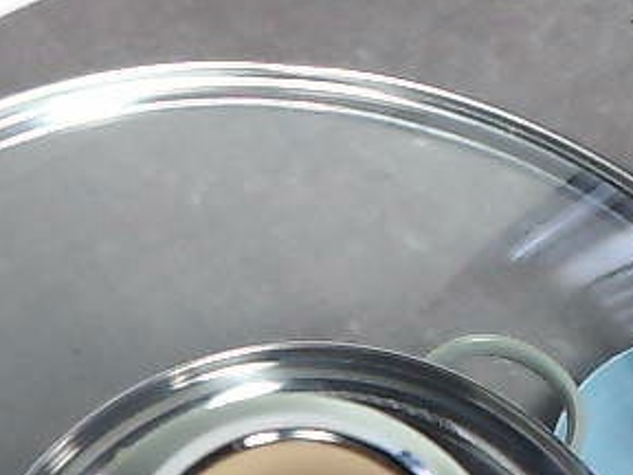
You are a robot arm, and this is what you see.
I wonder if the surface at (x=372, y=203) is further away from the camera than the surface at (x=596, y=399).
A: Yes
B: No
-> A: Yes
Would you say the surface at (x=40, y=106) or the surface at (x=627, y=23) is farther from the camera?
A: the surface at (x=627, y=23)
B: the surface at (x=40, y=106)
-> A: the surface at (x=627, y=23)
In terms of distance from the camera, by what margin does the surface at (x=3, y=1) exceed the surface at (x=25, y=359)?
A: 19 centimetres
B: 9 centimetres
-> A: 19 centimetres
Camera-to-surface at (x=9, y=311) range?
A: 97 centimetres
B: 167 centimetres
C: 57 centimetres
-> C: 57 centimetres
What distance is there between the surface at (x=627, y=23) and the surface at (x=596, y=399)?
A: 16 centimetres
B: 72 centimetres
C: 155 centimetres
D: 34 centimetres
-> D: 34 centimetres
How far would I have to move to get from the surface at (x=40, y=106) to the surface at (x=3, y=1) in a straight line?
A: 57 centimetres
B: 15 centimetres
C: 7 centimetres
D: 29 centimetres
-> A: 57 centimetres
